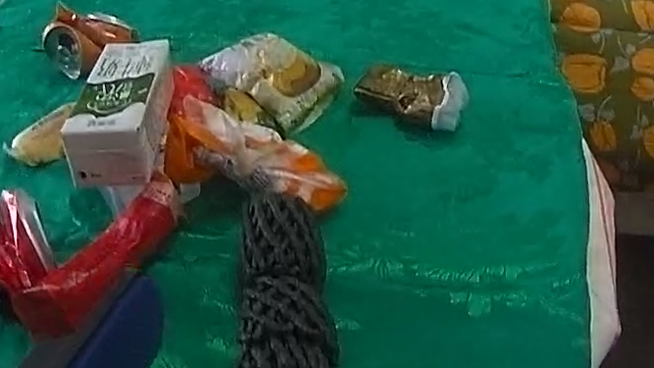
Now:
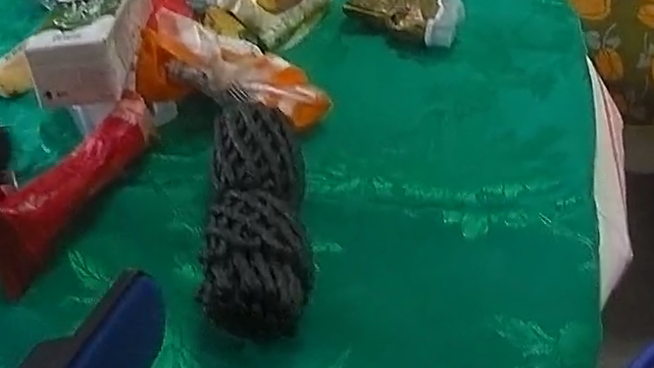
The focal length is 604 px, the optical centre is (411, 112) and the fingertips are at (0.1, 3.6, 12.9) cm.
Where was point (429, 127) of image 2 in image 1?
[437, 209]
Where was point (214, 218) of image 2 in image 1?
[249, 302]
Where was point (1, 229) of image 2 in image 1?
[44, 303]
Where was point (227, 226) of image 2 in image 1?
[262, 311]
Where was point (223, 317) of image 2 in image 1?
out of view
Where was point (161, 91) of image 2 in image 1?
[188, 174]
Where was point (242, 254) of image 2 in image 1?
[277, 338]
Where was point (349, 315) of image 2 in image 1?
out of view
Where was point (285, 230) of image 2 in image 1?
[313, 313]
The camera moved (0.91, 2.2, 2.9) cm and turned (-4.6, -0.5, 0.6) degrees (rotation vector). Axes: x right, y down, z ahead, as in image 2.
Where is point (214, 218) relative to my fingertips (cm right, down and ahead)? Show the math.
Match in image 1: (249, 302)
Lens distortion: significant, but it mostly cancels in the depth
With the camera's turn undone = (249, 302) rotated by (4.6, 0.5, -0.6) degrees = (260, 251)
Parallax in x = 260 - 214 = 46 px
Pixels from centre = 260 - 411 = -151 px
Depth = (focal length * move right - pixels from centre * move ahead) / parallax = (604 * 0.91 - (-151) * 2.9) / 46 = (549.64 - (-437.9)) / 46 = 987.54 / 46 = 21.5 cm
Right of the camera ~ -7.4 cm
Down from the camera ~ 4.0 cm
From the fingertips = (right, down, depth) - fingertips = (-7.4, 4.0, 21.5) - (0.1, 3.6, 12.9) = (-7.5, 0.4, 8.6) cm
Would closing now pinch that exact spot? no
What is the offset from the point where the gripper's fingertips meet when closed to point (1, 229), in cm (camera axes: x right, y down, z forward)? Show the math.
Match in image 1: (44, 303)
Lens distortion: too large to triangulate
Depth by eye ~ 21.4 cm
Right of the camera ~ -17.8 cm
Down from the camera ~ 5.1 cm
From the fingertips = (right, down, depth) - fingertips = (-17.8, 5.1, 21.4) - (0.1, 3.6, 12.9) = (-17.9, 1.5, 8.5) cm
Would closing now pinch that exact spot? no
